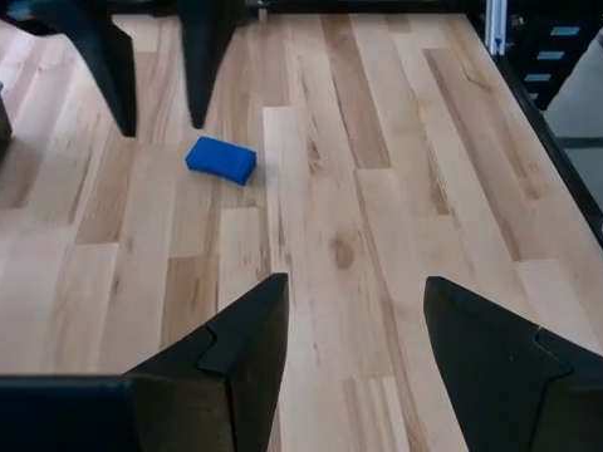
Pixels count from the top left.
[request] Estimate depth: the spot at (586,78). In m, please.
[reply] Around 1.973 m
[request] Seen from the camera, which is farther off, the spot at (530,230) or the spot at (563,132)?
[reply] The spot at (563,132)
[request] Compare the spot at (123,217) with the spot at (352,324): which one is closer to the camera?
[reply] The spot at (352,324)
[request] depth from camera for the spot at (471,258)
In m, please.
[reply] Around 0.365 m
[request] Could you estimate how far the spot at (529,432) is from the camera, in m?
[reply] Around 0.061 m
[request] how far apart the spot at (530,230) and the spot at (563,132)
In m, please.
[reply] Around 1.692 m
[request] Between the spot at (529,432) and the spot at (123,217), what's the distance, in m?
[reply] Around 0.377 m
